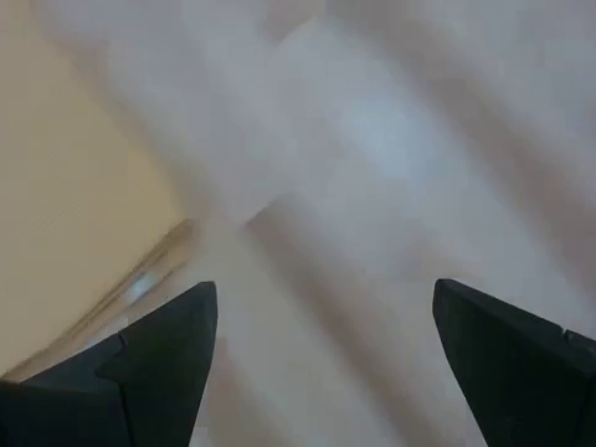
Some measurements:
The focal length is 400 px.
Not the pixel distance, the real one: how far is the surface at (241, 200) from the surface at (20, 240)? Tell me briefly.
About 13.6 centimeters apart.

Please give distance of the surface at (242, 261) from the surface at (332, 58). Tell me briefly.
~13.7 centimeters

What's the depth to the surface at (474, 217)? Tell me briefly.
Depth: 23.5 centimeters.

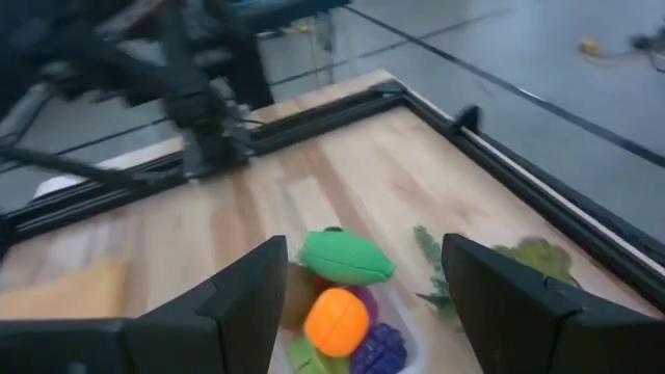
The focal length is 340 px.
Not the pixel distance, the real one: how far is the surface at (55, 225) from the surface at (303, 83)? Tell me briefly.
About 244.5 centimeters apart.

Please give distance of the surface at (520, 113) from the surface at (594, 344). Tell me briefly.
~246.2 centimeters

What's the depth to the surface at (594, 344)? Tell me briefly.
Depth: 5.1 centimeters.

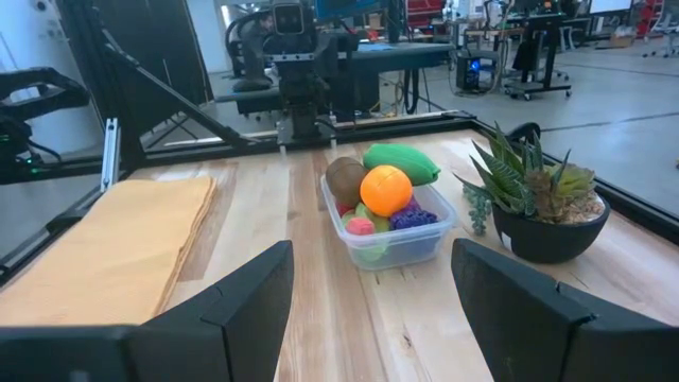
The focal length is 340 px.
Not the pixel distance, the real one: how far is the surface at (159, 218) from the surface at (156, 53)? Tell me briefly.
About 450.4 centimeters apart.

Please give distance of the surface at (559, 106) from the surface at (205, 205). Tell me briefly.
~476.9 centimeters

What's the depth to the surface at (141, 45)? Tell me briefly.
Depth: 392.6 centimeters.

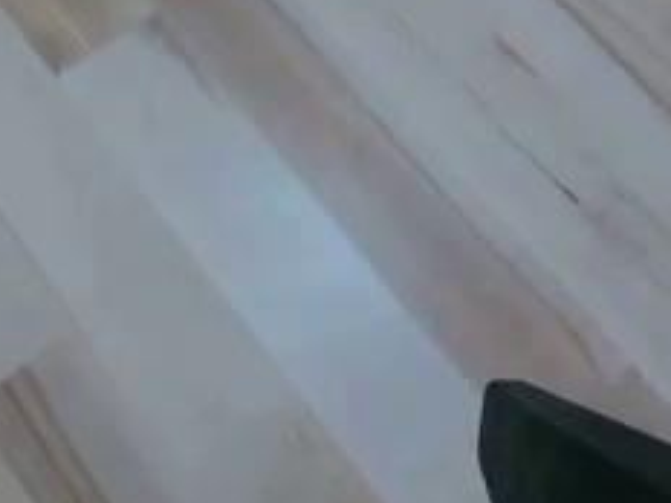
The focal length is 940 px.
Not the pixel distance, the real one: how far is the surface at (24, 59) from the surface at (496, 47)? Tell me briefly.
About 16.6 centimeters apart.

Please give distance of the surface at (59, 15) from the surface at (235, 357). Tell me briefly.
~14.1 centimeters

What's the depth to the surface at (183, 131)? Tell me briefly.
Depth: 32.2 centimeters.

